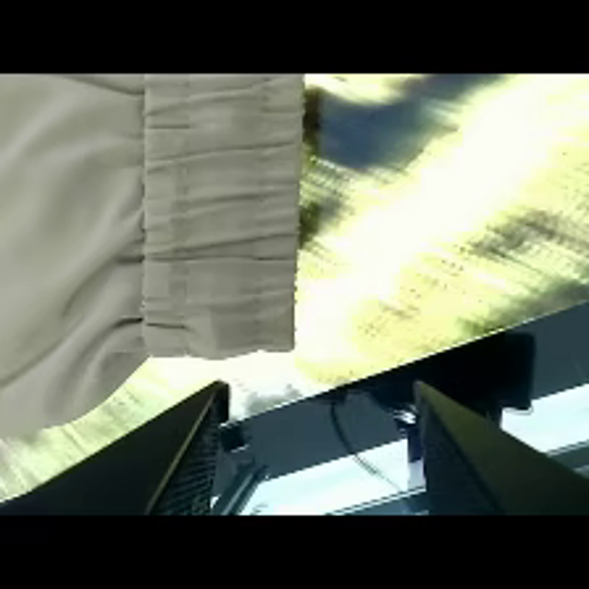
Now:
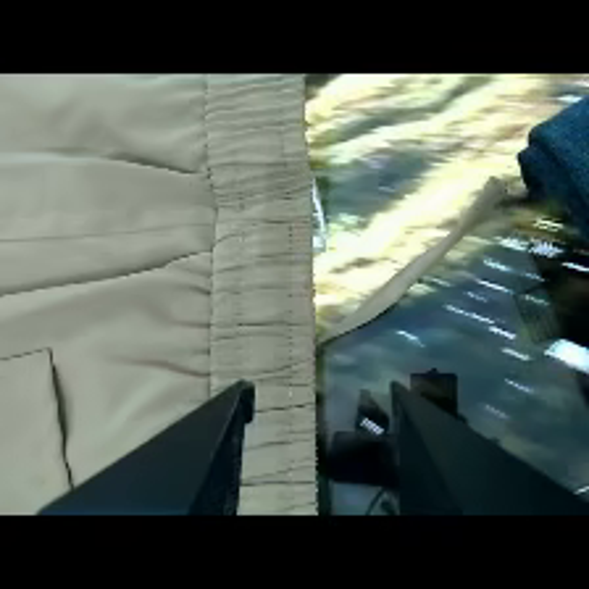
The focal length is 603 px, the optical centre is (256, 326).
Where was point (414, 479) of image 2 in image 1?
on the gripper
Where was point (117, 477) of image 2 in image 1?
on the gripper
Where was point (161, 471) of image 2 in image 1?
on the gripper
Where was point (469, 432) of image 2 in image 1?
on the gripper
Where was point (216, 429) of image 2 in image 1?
on the gripper
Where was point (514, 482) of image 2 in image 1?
on the gripper
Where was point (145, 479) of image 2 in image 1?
on the gripper
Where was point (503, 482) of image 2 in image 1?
on the gripper
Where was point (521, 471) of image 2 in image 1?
on the gripper
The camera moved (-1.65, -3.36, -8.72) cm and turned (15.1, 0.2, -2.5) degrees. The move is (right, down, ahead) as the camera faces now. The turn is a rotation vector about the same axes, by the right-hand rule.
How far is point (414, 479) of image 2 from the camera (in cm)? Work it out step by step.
Match in image 1: it moves with the camera, so can't triangulate
Estimated depth ≈ 13.9 cm
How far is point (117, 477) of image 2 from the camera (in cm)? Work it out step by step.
Match in image 1: it moves with the camera, so can't triangulate
Estimated depth ≈ 10.9 cm
